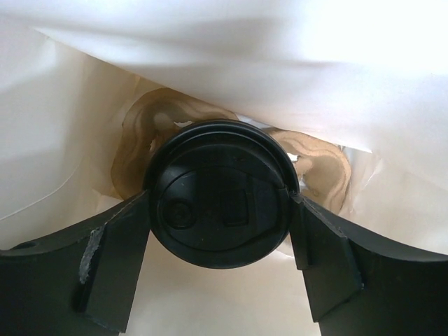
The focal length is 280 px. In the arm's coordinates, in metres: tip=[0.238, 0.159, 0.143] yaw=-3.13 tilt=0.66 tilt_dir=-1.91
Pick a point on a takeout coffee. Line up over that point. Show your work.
Takeout coffee: pixel (210, 164)
Where the gripper would land: (219, 200)
Error right in the picture ≈ -0.007 m
Error up in the picture ≈ 0.023 m
Picture right, in the arm's axes = (cos(yaw), sin(yaw)) = (cos(-3.13), sin(-3.13)) = (-1.000, -0.012)
Picture up, in the arm's axes = (-sin(yaw), cos(yaw)) = (0.012, -1.000)
Move = error right * picture right + error up * picture up = -0.007 * (-1.000, -0.012) + 0.023 * (0.012, -1.000) = (0.007, -0.023) m
Goal = tip + move = (0.238, 0.159) + (0.007, -0.023) = (0.245, 0.136) m
Distance to move = sqrt(0.007^2 + (-0.023)^2) = 0.024 m
Lined up to begin with (within 0.02 m)? 0.024 >= 0.02, so no
